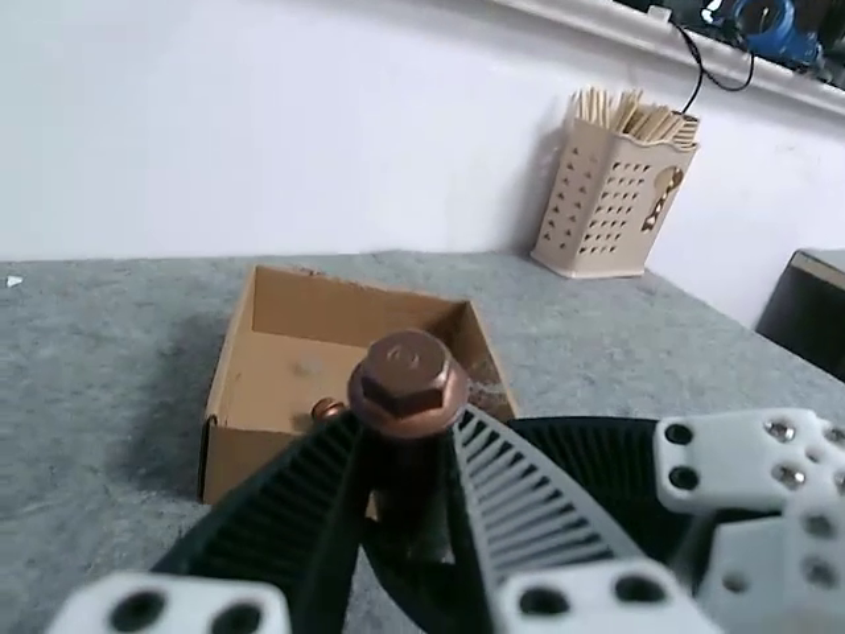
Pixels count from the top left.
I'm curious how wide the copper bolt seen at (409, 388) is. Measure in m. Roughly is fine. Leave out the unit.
0.02
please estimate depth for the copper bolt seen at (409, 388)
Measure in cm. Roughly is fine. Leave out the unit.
10
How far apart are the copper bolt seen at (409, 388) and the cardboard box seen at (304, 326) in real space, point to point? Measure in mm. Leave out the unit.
311
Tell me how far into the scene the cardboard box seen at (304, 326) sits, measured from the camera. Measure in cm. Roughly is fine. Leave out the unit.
40
